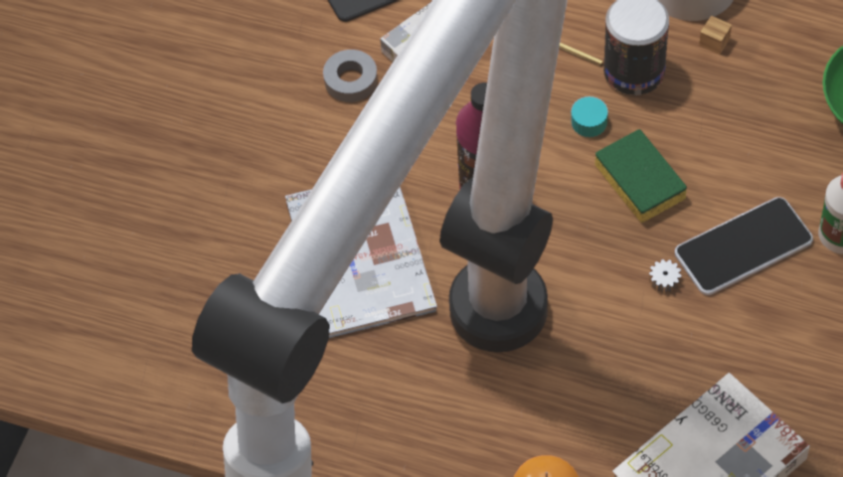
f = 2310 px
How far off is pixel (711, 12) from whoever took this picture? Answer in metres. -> Around 2.82 m
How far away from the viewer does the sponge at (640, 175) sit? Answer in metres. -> Around 2.68 m
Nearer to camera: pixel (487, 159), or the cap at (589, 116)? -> Pixel (487, 159)
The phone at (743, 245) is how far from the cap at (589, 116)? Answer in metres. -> Around 0.24 m
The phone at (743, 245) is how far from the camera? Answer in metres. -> Around 2.65 m
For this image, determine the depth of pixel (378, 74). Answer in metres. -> Around 2.81 m
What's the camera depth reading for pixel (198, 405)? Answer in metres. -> Around 2.58 m
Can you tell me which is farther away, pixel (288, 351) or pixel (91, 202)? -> Pixel (91, 202)
